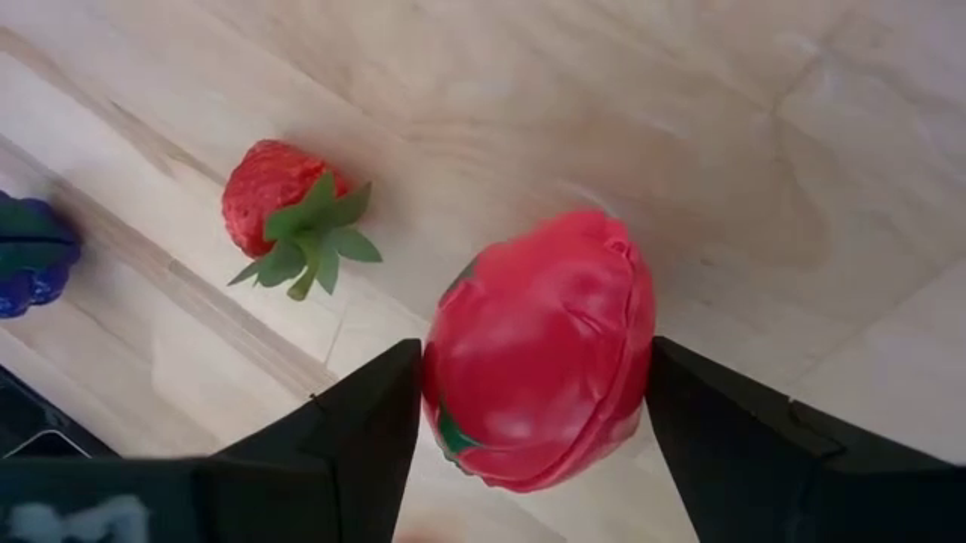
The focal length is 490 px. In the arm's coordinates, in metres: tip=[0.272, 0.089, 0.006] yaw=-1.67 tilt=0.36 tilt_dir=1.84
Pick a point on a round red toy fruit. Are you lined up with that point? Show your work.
Round red toy fruit: pixel (545, 370)
Going straight down, the gripper lands at: (532, 356)
Gap right in the picture ≈ 0.006 m
Gap up in the picture ≈ 0.011 m (as if seen from straight overhead; perspective puts the point's pixel below the landing spot)
Picture right, in the arm's axes = (cos(yaw), sin(yaw)) = (cos(-1.67), sin(-1.67)) = (-0.099, -0.995)
Picture up, in the arm's axes = (-sin(yaw), cos(yaw)) = (0.995, -0.099)
Move = gap right × picture right + gap up × picture up = 0.006 × (-0.099, -0.995) + 0.011 × (0.995, -0.099) = (0.010, -0.007) m
New position = tip + move = (0.272, 0.089) + (0.010, -0.007) = (0.282, 0.082) m
Length of the move = √(0.010² + (-0.007)²) = 0.012 m
Lined up (within 0.02 m)? 0.012 < 0.02, so yes
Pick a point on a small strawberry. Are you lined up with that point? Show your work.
Small strawberry: pixel (279, 204)
Going straight down, the gripper lands at: (532, 356)
Gap right in the picture ≈ -0.064 m
Gap up in the picture ≈ 0.028 m
Picture right, in the arm's axes = (cos(yaw), sin(yaw)) = (cos(-1.67), sin(-1.67)) = (-0.099, -0.995)
Picture up, in the arm's axes = (-sin(yaw), cos(yaw)) = (0.995, -0.099)
Move = gap right × picture right + gap up × picture up = -0.064 × (-0.099, -0.995) + 0.028 × (0.995, -0.099) = (0.034, 0.061) m
New position = tip + move = (0.272, 0.089) + (0.034, 0.061) = (0.306, 0.150) m
Length of the move = √(0.034² + 0.061²) = 0.070 m
Lined up (within 0.02 m)? 0.070 ≥ 0.02, so no
